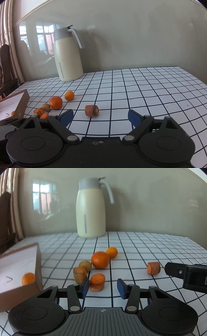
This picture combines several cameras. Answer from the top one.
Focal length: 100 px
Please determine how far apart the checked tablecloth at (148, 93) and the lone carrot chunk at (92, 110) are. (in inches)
7.2 inches
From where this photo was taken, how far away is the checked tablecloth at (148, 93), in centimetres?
27.4 centimetres
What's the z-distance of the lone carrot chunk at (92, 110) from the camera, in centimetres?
21.2 centimetres
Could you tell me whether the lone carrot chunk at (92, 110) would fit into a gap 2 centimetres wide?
no
